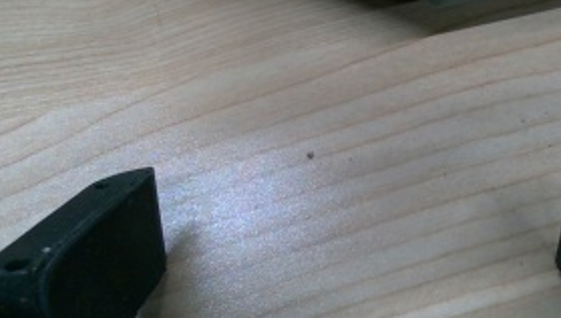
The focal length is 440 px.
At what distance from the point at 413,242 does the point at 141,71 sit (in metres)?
0.108

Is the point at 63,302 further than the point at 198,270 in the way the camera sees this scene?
No

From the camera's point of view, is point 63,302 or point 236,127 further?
point 236,127

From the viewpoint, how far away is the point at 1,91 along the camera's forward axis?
0.492ft

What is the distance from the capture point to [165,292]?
12.1 centimetres

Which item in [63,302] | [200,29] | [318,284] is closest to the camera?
[63,302]

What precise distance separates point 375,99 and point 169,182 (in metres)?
0.074

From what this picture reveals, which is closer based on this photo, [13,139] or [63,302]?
[63,302]

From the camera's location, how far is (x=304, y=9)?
171mm

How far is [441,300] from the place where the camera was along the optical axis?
117 mm

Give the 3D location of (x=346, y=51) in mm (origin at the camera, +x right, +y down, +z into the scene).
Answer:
(25, -40, 161)

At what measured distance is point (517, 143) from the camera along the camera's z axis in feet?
0.465

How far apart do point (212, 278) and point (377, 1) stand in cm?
12.3

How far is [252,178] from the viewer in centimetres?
13.7

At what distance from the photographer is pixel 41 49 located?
160mm

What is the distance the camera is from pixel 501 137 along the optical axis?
143 millimetres

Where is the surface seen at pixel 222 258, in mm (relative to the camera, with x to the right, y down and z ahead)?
(-16, 28, 125)

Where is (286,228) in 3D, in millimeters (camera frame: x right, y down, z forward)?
(2, 21, 129)

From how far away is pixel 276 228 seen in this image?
0.129 meters

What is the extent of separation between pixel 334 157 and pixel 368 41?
0.170ft

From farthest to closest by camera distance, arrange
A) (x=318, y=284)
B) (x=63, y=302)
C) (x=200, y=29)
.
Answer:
(x=200, y=29)
(x=318, y=284)
(x=63, y=302)

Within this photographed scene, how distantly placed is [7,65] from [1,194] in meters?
0.049

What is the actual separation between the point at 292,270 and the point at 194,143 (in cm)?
5.2
